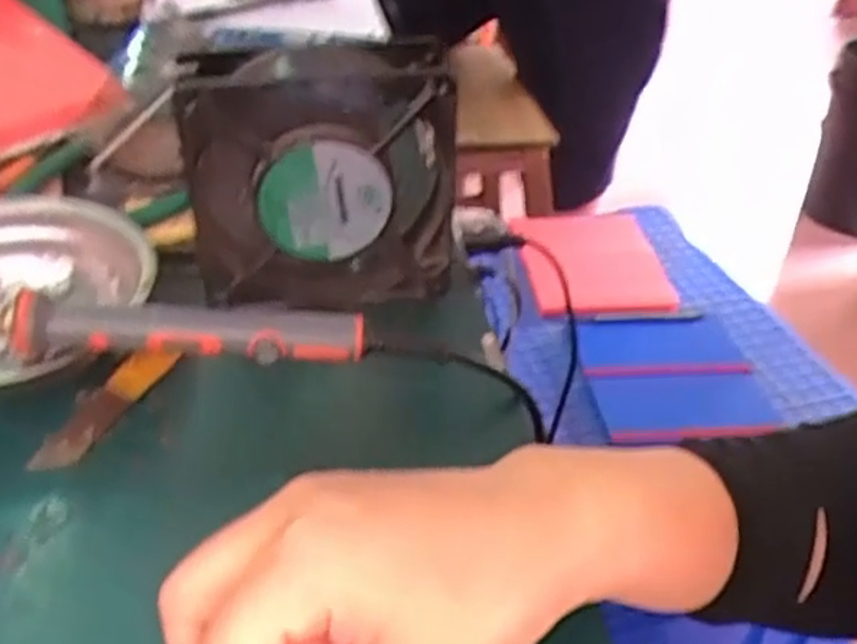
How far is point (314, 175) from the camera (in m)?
0.388
